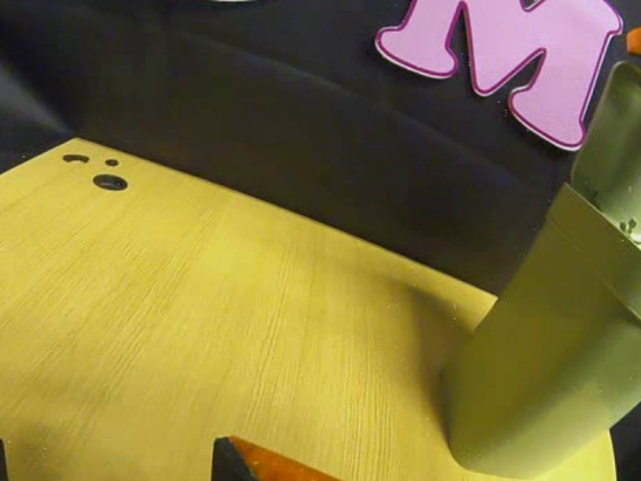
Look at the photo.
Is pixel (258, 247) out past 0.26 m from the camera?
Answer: yes
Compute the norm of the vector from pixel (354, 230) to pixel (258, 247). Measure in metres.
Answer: 0.192
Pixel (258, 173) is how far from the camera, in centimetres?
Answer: 68.3
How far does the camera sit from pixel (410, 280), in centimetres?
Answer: 75.4
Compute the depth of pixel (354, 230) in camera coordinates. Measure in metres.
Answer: 0.746
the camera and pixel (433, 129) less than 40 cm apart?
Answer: no
